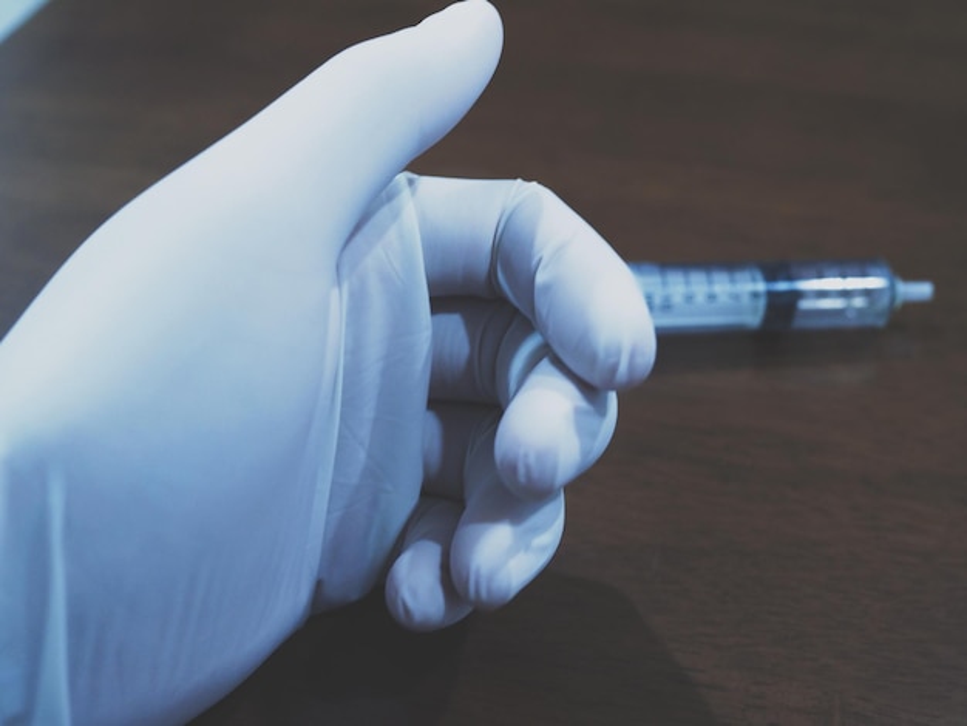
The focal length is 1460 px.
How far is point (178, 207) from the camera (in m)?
0.266
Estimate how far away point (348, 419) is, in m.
0.294
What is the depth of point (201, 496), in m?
0.261
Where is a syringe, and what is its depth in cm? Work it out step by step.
Position in the image: (776, 294)
Endpoints: (646, 297), (930, 294)
Apparent size = sqrt((930 - 646)^2 + (297 - 294)^2) = 284 px
True size: about 7.5 cm
Depth = focal length * true size / apparent size = 1460 * 7.5 / 284 = 38.6 cm
